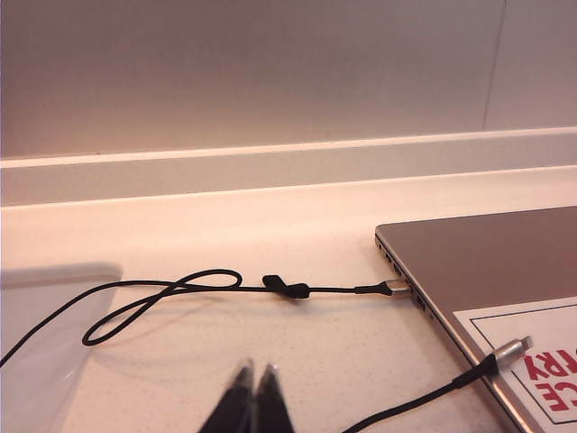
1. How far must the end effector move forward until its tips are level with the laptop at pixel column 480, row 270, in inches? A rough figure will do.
7
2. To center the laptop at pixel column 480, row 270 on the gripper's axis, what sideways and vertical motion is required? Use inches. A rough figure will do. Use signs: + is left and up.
-6, -4
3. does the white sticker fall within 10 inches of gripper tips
yes
